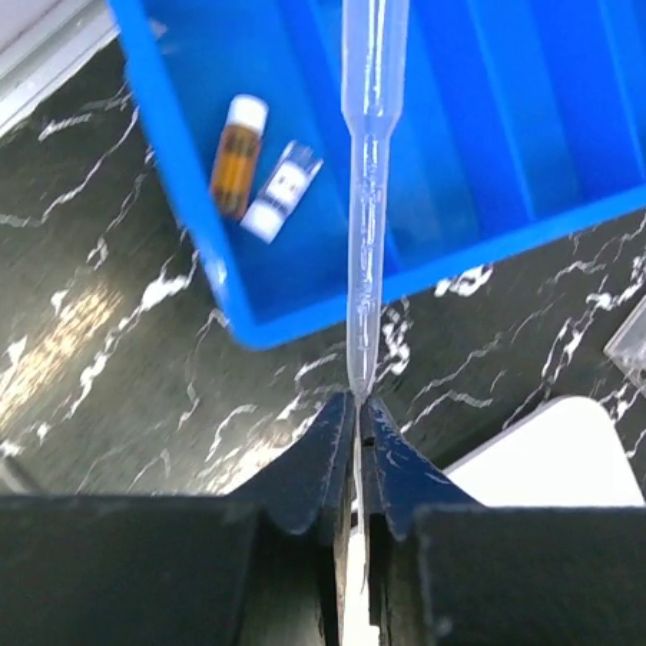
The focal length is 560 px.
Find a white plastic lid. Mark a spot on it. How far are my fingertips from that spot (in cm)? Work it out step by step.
Where the fingertips would meet: at (355, 407), depth ≈ 14.9 cm
White plastic lid: at (248, 111), depth ≈ 29.8 cm
Forward = object depth − fingertip depth = 29.8 − 14.9 = 14.9 cm
Right of the fingertips ≈ -5.9 cm
Down from the fingertips ≈ -13.9 cm
Straight-line distance = √(forward² + right² + down²) = √(14.9² + (-5.9)² + (-13.9)²) = 21.2 cm
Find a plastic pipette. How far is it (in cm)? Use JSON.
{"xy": [375, 10], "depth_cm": 10.8}
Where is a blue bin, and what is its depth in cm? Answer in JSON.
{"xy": [569, 106], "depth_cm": 36.0}
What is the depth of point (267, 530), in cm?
3.6
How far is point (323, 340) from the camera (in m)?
0.34
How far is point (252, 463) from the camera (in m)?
0.34
